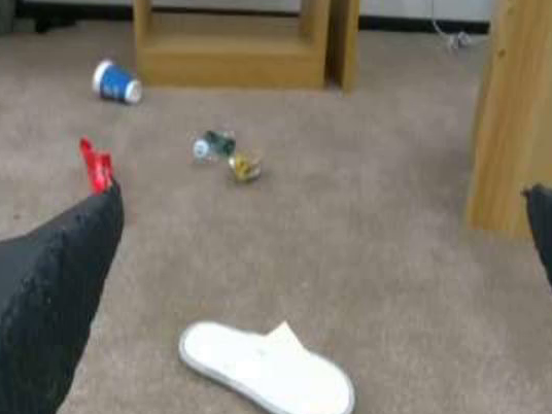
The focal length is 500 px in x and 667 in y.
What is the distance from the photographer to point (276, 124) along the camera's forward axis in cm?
137.9

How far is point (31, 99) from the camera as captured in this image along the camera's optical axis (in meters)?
1.395

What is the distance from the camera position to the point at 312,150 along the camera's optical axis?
1.266 m

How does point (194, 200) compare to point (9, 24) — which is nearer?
point (194, 200)

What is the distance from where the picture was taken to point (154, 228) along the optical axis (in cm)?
98.3

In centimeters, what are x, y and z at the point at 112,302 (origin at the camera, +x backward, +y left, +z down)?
(-82.4, 27.0, 11.8)

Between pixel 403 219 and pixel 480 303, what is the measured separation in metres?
0.230

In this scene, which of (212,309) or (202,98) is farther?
(202,98)

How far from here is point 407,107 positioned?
1.532 meters

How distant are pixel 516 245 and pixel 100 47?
142.7 centimetres

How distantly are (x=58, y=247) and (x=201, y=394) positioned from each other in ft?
2.086

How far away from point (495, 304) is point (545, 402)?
0.176m

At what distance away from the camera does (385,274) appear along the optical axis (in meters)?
0.918

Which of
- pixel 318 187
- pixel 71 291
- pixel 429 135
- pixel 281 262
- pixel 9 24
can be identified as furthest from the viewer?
pixel 9 24

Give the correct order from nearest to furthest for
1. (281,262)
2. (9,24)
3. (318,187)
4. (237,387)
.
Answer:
(237,387)
(281,262)
(318,187)
(9,24)

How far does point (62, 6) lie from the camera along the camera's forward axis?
1985 mm

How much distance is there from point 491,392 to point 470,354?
0.204ft

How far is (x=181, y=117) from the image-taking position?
4.468 ft

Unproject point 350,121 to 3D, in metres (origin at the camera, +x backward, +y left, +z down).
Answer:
(-1.423, -0.213, -0.186)

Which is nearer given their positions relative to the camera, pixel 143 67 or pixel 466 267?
pixel 466 267

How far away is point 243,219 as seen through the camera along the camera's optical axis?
102.0 cm

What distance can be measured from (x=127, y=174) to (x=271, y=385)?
1.972 feet

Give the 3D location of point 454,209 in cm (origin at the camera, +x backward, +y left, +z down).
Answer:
(-110.5, -40.0, 0.4)
